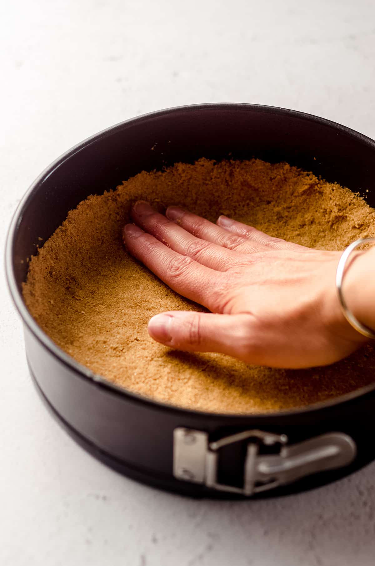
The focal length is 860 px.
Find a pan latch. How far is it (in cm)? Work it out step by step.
Position in the image: (258, 457)
Edge pixels: (173, 460), (355, 454)
Span in pixels = √((355 - 173)² + (460 - 454)²) = 182 px
Real span ≈ 9.0 cm
Depth = focal length · real span / span in pixels = 860 · 9.0 / 182 = 42.5 cm
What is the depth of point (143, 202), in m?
0.603
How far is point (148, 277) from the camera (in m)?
0.566
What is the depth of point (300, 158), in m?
0.608
